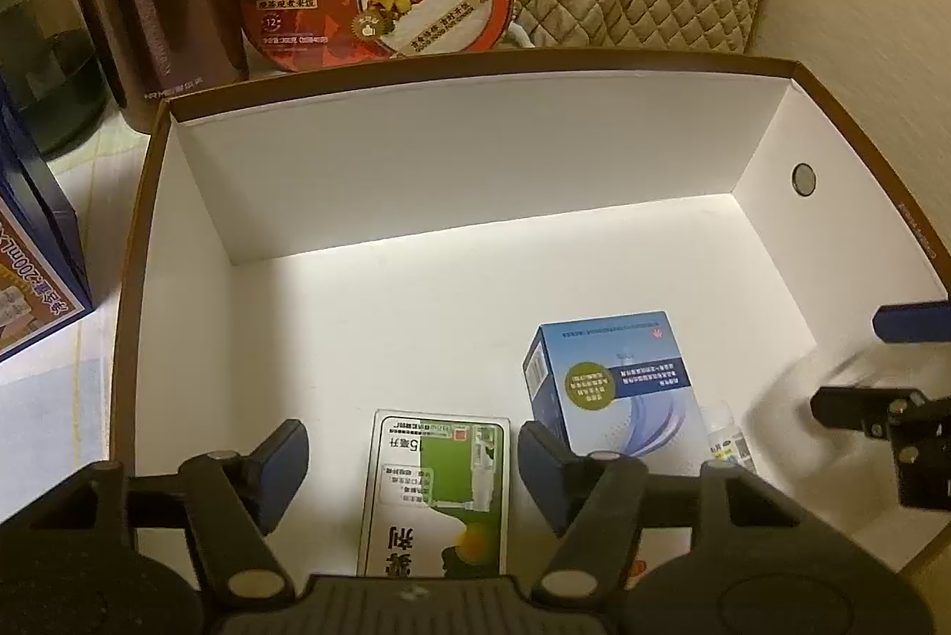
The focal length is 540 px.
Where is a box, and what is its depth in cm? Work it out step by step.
Location: (438, 471)
Edges: (366, 492), (507, 502)
Size in pixels = √((507 − 366)² + (502 − 492)²) = 141 px
Real size ≈ 5.4 cm
Distance from the camera = focal length × real size ÷ size in pixels = 540 × 5.4 ÷ 141 = 20.7 cm
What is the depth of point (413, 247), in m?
0.297
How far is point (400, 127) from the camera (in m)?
0.233
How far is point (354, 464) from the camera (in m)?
0.233
